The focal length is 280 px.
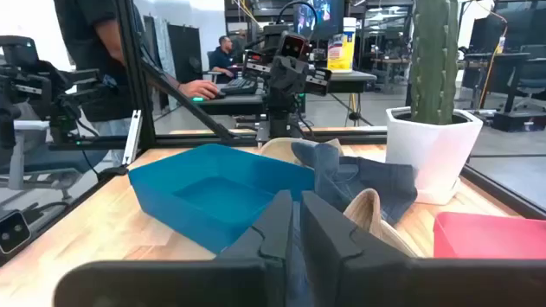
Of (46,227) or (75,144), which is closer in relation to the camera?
(46,227)

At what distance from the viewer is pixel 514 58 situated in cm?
419.9

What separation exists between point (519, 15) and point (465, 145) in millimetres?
5561

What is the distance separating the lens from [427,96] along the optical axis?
439 mm

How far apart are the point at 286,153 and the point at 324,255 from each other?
0.519m

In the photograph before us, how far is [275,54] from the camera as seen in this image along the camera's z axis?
2.035ft

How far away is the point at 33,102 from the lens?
0.715 m

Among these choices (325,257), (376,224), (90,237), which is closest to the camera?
(325,257)

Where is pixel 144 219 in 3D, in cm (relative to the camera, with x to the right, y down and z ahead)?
(-20.2, 10.4, 43.9)

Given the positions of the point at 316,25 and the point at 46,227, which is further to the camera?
the point at 316,25

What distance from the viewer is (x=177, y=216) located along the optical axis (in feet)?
1.262

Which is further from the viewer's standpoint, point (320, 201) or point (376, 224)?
point (376, 224)

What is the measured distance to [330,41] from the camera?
115.0 centimetres

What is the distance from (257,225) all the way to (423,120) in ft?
1.489

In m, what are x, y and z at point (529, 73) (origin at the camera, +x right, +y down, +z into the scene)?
(3.931, -1.235, 4.313)

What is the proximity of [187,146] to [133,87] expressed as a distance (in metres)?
0.203

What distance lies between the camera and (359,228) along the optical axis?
74 mm

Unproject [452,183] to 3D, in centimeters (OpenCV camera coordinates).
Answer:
(29.0, 4.9, 45.4)

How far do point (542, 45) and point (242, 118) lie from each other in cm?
536.5

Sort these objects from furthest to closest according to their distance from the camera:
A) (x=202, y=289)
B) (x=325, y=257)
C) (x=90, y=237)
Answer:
(x=90, y=237) > (x=325, y=257) > (x=202, y=289)

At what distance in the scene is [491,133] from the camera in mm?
3964

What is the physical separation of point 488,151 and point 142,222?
394.2cm

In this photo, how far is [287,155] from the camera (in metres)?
0.594
